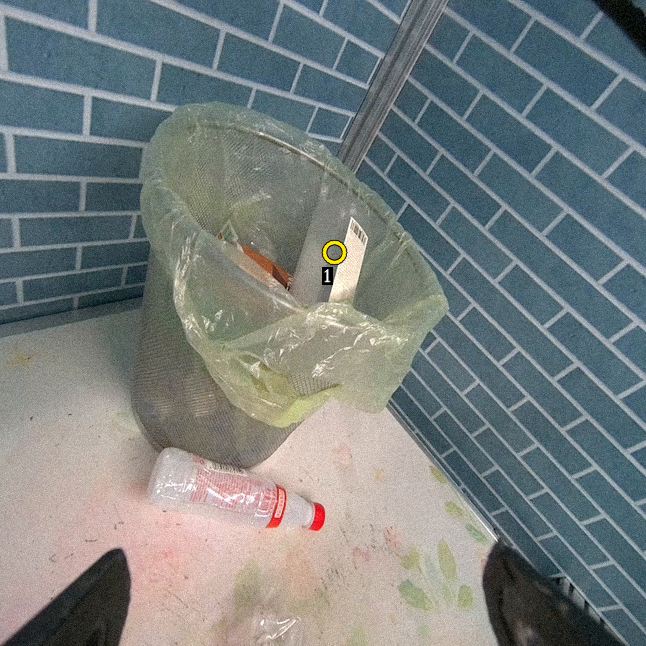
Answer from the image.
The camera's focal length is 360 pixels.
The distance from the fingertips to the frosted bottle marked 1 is 11.7 inches.
